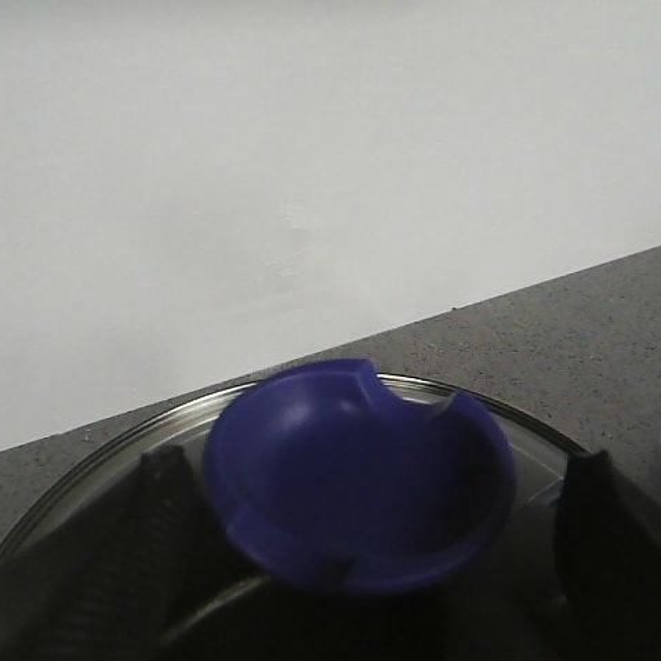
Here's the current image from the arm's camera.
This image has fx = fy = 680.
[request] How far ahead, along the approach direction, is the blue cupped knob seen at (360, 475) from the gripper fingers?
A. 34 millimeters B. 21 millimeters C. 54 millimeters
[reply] B.
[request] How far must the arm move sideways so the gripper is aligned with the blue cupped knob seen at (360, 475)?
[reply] left by 4 millimeters
